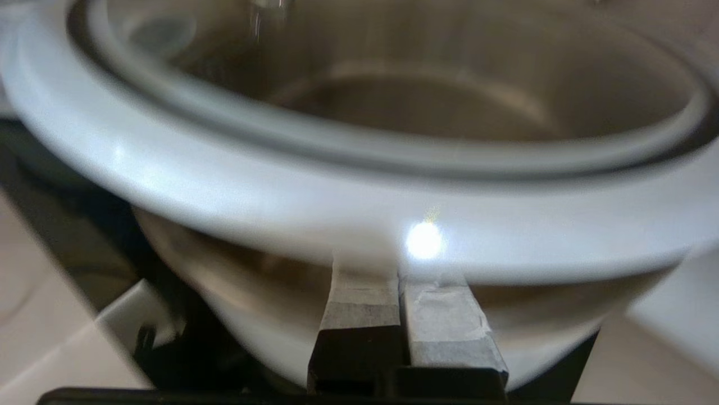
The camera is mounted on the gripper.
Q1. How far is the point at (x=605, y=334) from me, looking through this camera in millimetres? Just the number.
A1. 239

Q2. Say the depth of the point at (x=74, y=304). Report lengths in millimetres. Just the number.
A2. 248

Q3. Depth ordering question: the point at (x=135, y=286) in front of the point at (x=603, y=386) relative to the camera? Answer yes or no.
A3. no

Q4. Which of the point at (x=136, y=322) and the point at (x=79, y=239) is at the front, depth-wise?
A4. point at (x=136, y=322)

